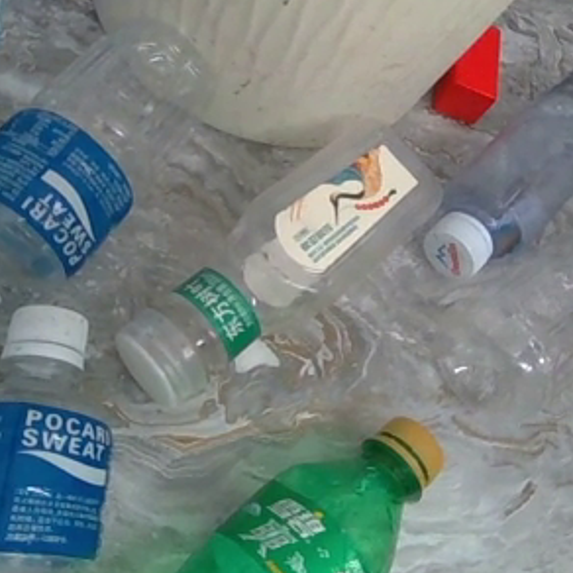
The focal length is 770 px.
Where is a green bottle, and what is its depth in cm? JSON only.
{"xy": [277, 560], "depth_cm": 26.6}
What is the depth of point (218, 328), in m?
0.32
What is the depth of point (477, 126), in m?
0.48
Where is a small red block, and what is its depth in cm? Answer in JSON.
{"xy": [468, 79], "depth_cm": 45.9}
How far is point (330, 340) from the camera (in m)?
0.38
